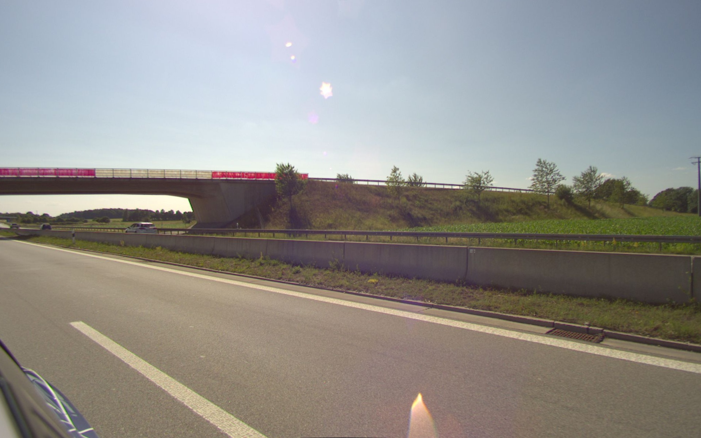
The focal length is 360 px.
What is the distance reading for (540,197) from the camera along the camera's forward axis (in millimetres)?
71540

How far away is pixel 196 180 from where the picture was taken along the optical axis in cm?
4917

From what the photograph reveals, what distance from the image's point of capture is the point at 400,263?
8814 millimetres

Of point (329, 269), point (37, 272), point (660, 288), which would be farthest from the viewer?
point (37, 272)

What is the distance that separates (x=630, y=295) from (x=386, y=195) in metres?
52.9

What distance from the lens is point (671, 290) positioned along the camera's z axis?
18.3 ft

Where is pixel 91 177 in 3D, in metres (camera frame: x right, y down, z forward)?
(-31.65, -4.90, 45.46)

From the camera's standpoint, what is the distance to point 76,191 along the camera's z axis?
46.4m

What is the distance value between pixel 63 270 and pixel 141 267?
2.33 metres

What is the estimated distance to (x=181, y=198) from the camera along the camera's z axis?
55.9 meters

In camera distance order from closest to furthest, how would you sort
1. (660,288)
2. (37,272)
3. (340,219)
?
(660,288)
(37,272)
(340,219)

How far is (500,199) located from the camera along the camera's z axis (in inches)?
2662

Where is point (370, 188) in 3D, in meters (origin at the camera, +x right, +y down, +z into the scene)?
(4.14, -4.51, 58.51)

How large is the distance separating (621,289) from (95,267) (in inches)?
591

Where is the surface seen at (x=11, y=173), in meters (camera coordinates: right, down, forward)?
(-39.26, -5.05, 42.92)

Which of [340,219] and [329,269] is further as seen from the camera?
[340,219]

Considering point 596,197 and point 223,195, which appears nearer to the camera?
point 223,195

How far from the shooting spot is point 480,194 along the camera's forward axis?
6299 cm

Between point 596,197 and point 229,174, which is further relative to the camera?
point 596,197

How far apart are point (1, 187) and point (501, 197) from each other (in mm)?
76005

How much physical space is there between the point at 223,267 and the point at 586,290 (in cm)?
1008

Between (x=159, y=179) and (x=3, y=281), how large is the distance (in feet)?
137

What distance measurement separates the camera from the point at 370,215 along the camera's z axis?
50.8 m
